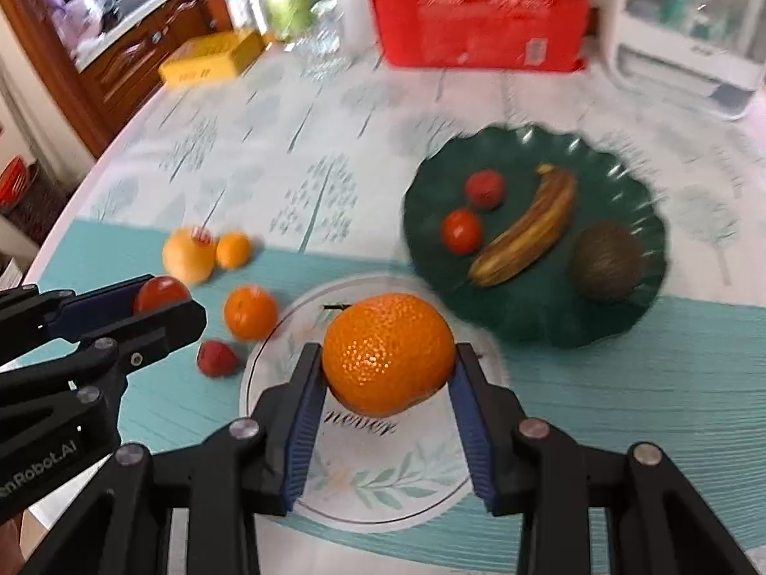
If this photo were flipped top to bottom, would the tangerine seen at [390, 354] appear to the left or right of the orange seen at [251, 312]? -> right
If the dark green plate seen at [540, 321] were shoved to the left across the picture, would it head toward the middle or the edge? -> the middle
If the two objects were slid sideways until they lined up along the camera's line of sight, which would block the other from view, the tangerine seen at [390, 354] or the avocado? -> the tangerine
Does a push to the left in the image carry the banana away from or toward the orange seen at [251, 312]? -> toward
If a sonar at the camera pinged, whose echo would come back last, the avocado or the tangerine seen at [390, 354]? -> the avocado
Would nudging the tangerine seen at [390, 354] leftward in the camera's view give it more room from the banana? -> yes
